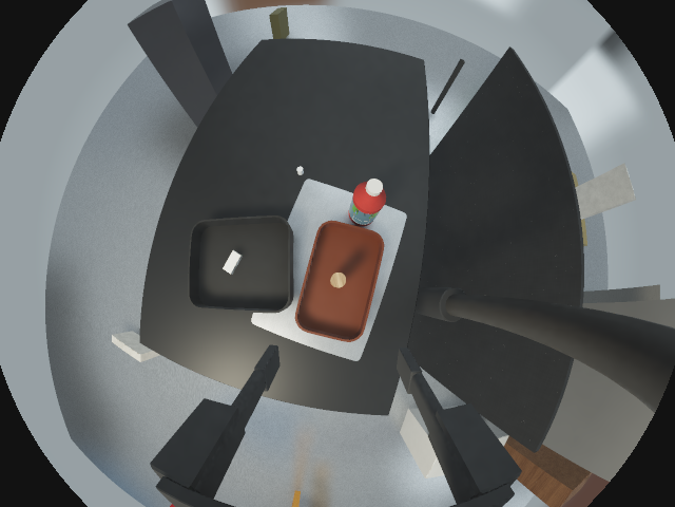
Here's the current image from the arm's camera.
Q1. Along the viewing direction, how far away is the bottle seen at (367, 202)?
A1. 0.409 m

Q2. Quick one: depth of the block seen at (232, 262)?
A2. 0.486 m

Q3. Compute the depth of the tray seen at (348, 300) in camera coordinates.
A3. 0.500 m

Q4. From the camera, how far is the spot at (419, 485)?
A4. 1.170 m

